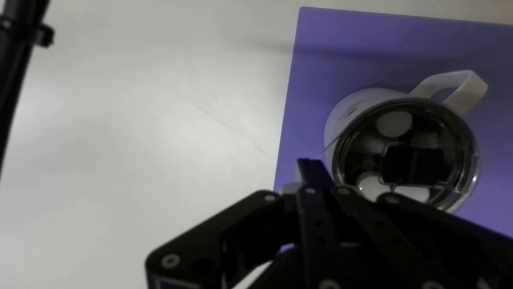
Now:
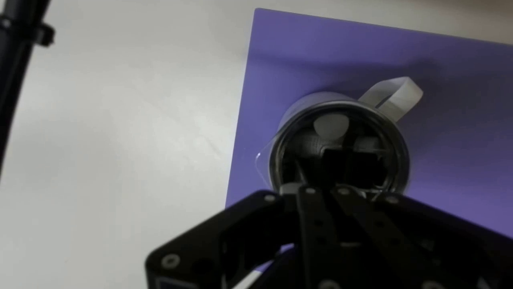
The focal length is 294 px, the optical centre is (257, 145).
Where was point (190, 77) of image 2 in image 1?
[236, 78]
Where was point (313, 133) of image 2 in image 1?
[376, 131]
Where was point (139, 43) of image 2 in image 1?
[185, 46]
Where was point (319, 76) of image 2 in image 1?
[367, 71]
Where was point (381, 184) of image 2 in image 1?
[446, 179]
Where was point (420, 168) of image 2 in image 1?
hidden
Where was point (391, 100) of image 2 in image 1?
[455, 95]
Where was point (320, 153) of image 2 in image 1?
[384, 151]
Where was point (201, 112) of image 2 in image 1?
[247, 111]
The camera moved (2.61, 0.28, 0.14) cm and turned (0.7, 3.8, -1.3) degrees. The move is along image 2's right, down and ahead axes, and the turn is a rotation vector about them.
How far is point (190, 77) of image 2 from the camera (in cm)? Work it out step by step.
Match in image 1: (236, 78)
Lens distortion: small
With the camera's turn undone = (236, 78) rotated by (-0.7, -3.8, 1.3) degrees = (218, 81)
Disparity in x = 218 - 190 = 28 px
Pixels from centre = 218 - 257 = -39 px
Depth = (focal length * move right - pixels from centre * move ahead) / disparity = (294 * 2.61 - (-39) * 0.14) / 28 = (767.34 - (-5.46)) / 28 = 772.8 / 28 = 27.6 cm
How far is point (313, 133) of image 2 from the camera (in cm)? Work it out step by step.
Match in image 1: (376, 131)
Lens distortion: small
With the camera's turn undone = (376, 131) rotated by (-0.7, -3.8, 1.3) degrees = (354, 137)
Disparity in x = 354 - 313 = 41 px
Pixels from centre = 354 - 257 = 97 px
Depth = (focal length * move right - pixels from centre * move ahead) / disparity = (294 * 2.61 - 97 * 0.14) / 41 = (767.34 - 13.58) / 41 = 753.76 / 41 = 18.4 cm
